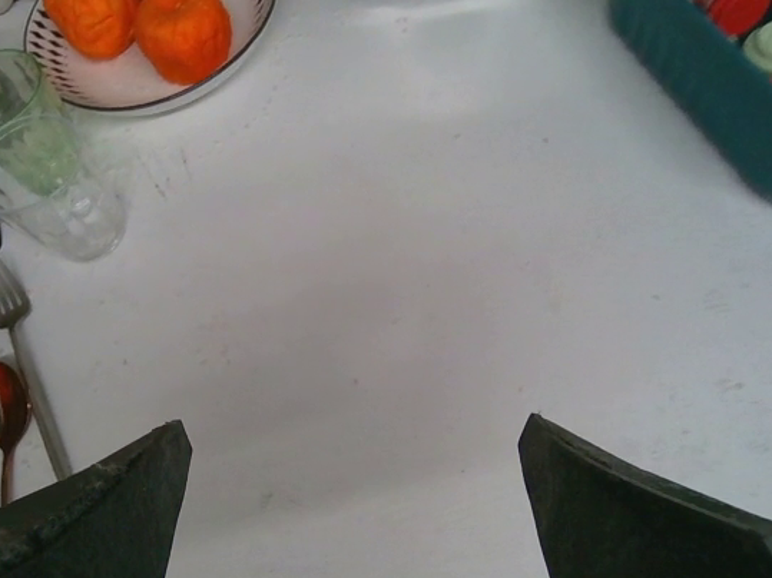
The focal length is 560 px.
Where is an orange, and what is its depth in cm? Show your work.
Pixel: (184, 36)
Edges: (138, 42), (229, 42)
Size in the image = 229 - 138 = 91 px
Actual size ≈ 6.5 cm
Depth = focal length * actual size / size in the image = 560 * 6.5 / 91 = 40.0 cm
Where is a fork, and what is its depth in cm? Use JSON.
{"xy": [9, 301], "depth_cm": 39.2}
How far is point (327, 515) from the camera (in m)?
0.312
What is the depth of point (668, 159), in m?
0.358
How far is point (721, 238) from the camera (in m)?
0.334
